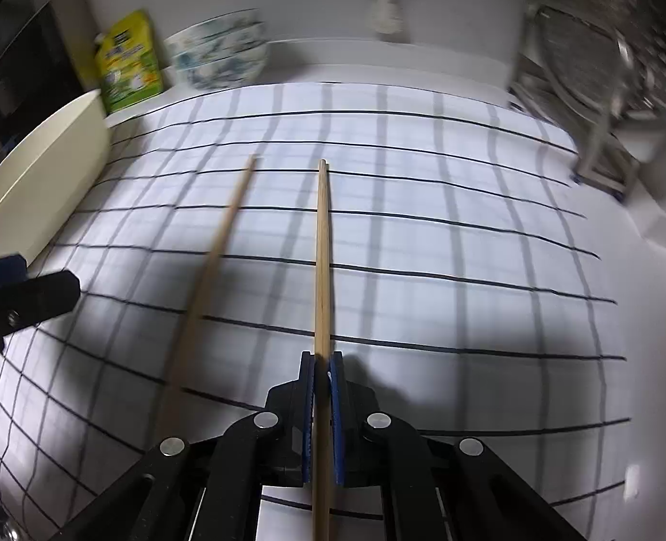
Looking at point (187,348) and point (443,215), what sits nearer the lens is point (187,348).
Looking at the wooden chopstick at (322,255) and point (350,186), what sits nearer the lens is the wooden chopstick at (322,255).
Looking at point (191,132) and point (122,404), what sits nearer the lens is point (122,404).
Looking at point (567,354) and point (522,277), what sits nearer the lens is point (567,354).
Taking depth into account, the wooden chopstick at (322,255) and point (522,277) are 11.6cm apart.
